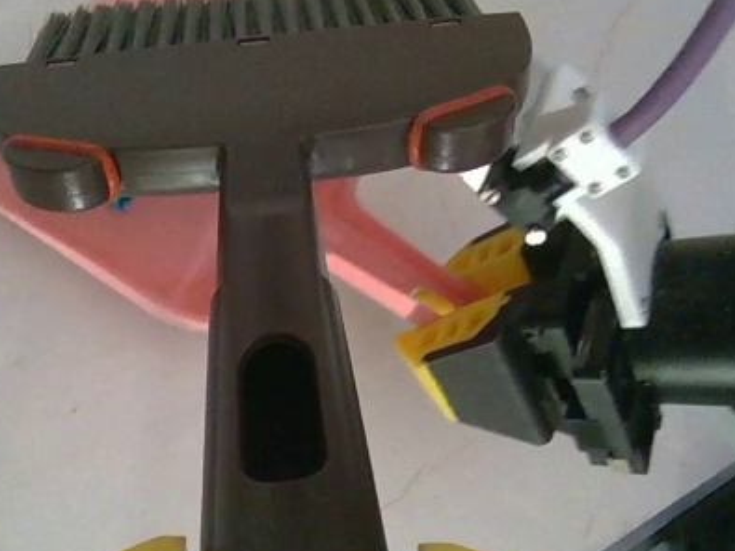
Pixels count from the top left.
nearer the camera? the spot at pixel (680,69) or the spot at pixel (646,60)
The spot at pixel (680,69).
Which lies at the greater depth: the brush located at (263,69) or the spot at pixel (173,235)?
The spot at pixel (173,235).
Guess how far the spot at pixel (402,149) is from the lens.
17.4 cm.
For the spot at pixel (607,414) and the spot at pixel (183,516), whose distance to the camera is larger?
The spot at pixel (183,516).
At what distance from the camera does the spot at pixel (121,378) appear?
27.7 cm.
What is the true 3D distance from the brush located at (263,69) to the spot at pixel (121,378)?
14.7 cm.
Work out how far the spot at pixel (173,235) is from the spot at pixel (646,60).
35.1 cm.
